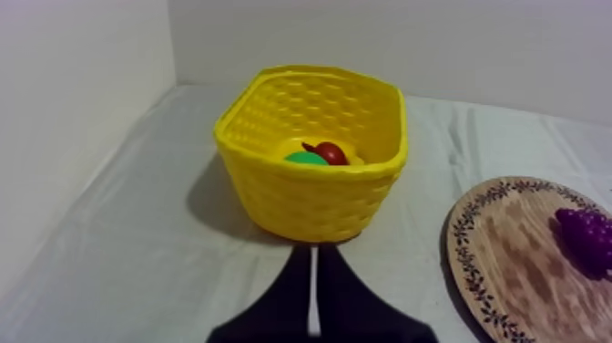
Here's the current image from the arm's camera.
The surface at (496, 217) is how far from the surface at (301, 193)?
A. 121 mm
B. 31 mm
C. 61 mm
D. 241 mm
D
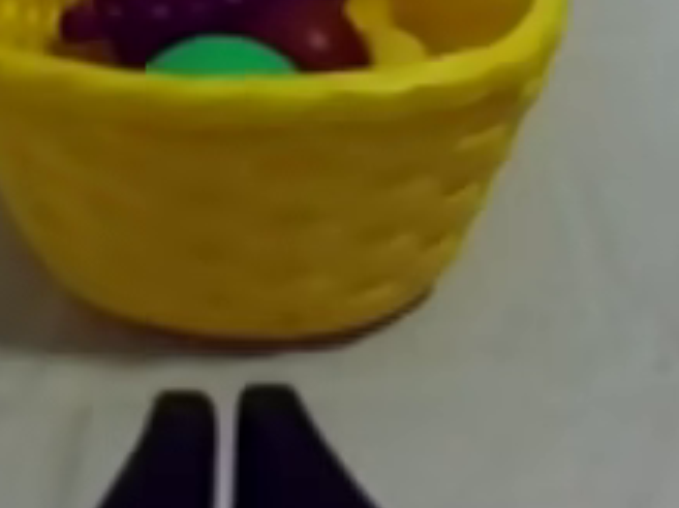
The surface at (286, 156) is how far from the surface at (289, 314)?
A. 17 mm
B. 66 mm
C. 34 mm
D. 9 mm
B
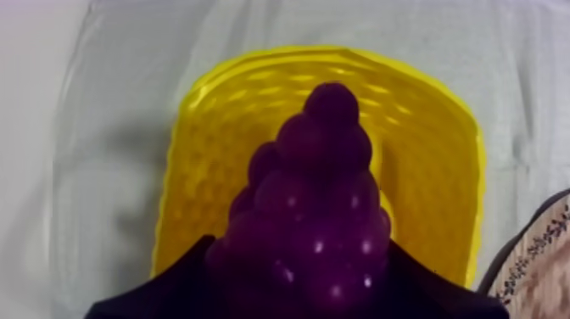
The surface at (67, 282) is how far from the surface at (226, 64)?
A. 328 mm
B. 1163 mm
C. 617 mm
A
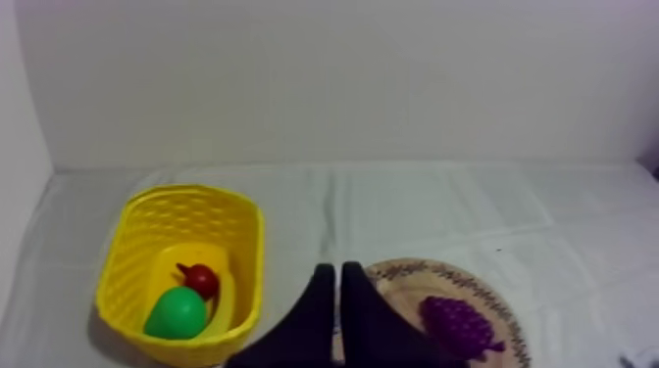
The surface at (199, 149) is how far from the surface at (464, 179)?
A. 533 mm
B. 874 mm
A
